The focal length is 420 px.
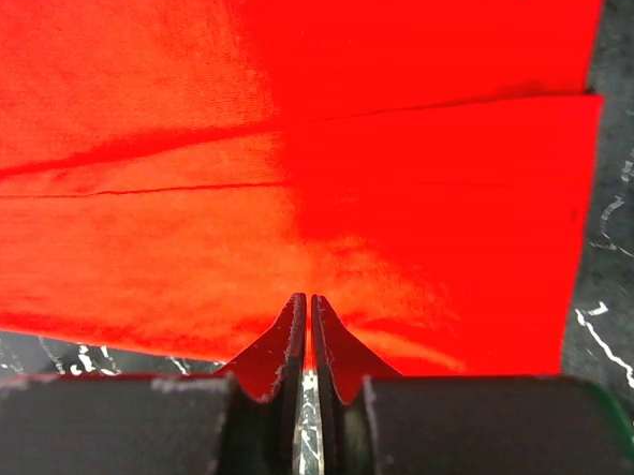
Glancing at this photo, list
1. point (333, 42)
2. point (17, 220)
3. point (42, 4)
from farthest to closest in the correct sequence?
1. point (17, 220)
2. point (42, 4)
3. point (333, 42)

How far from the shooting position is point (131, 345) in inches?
9.97

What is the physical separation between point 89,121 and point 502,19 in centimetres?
18.0

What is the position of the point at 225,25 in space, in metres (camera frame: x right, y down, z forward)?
(-0.035, -0.082, 0.163)

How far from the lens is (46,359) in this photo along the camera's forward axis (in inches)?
11.67

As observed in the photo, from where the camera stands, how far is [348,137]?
16.9cm

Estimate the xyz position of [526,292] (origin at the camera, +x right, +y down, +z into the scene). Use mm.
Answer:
(85, 22, 170)

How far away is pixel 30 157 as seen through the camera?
8.65 inches

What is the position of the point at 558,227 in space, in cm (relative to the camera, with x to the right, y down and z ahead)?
(9.0, -0.4, 15.7)

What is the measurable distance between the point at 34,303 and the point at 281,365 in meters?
0.254

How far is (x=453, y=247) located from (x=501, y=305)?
3.2 centimetres

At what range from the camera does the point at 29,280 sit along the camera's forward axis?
261mm

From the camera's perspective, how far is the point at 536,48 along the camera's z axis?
137 mm

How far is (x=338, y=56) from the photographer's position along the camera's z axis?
15.6 cm

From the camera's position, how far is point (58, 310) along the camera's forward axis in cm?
26.4

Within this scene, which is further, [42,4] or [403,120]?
[42,4]

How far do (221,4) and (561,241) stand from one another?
157 mm

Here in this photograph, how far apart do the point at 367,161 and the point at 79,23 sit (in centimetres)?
13.7

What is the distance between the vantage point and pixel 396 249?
0.180 m

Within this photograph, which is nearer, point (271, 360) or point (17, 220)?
point (271, 360)

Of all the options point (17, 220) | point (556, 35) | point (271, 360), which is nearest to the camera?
point (271, 360)

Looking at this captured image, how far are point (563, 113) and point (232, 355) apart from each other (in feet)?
0.433

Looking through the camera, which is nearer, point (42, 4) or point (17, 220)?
point (42, 4)
